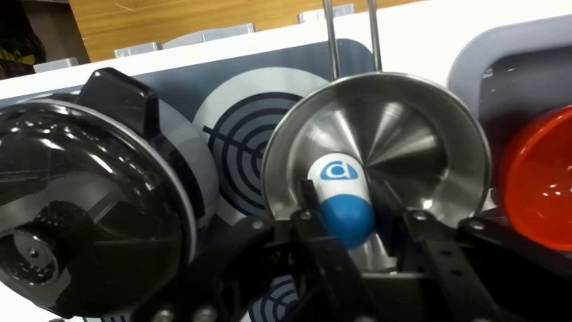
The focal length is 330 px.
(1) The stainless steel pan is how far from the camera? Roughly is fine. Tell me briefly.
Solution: About 0.19 m from the camera.
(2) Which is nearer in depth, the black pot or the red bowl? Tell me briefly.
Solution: That's the black pot.
